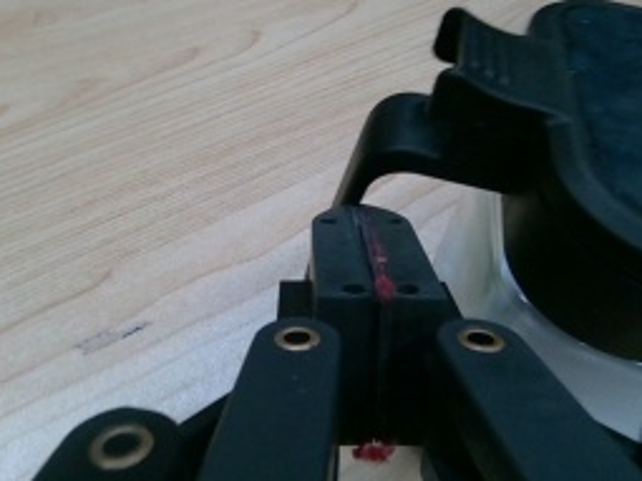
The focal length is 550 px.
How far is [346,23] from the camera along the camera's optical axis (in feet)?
0.892

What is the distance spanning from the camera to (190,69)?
230 mm

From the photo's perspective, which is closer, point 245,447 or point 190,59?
point 245,447

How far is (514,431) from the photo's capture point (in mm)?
57

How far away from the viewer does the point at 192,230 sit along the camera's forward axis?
0.172m

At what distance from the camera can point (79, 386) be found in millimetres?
135

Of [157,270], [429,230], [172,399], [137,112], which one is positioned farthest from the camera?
[137,112]

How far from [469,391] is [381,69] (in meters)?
0.207

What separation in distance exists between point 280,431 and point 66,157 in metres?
0.162

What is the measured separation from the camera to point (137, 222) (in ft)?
0.562

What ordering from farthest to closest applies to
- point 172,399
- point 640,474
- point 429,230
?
point 429,230 → point 172,399 → point 640,474

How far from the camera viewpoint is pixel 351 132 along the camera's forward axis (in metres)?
0.215

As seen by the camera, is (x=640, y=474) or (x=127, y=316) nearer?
(x=640, y=474)

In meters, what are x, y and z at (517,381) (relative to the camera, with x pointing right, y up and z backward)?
(0.023, -0.016, -0.065)

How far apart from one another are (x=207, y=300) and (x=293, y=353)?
0.091 meters

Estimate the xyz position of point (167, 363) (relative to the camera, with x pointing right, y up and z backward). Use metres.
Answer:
(-0.040, -0.032, -0.142)

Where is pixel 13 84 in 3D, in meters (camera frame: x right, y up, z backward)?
(-0.122, 0.062, -0.209)

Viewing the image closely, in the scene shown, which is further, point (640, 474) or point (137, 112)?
point (137, 112)

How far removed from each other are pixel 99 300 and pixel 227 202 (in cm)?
5.3

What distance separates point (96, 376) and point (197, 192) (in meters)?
0.070

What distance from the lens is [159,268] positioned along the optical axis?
0.162m

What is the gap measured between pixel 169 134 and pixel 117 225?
47 mm

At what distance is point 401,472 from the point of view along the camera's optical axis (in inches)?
5.12
